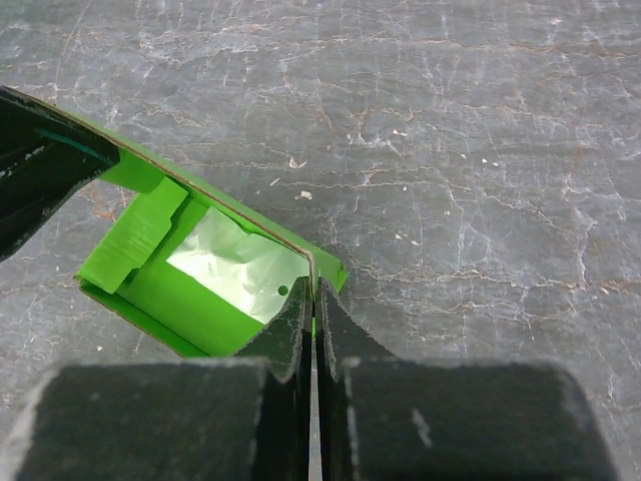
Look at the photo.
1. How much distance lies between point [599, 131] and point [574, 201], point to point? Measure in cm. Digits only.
5.6
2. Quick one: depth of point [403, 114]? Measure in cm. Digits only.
26.7
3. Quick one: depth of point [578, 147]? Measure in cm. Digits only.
25.0
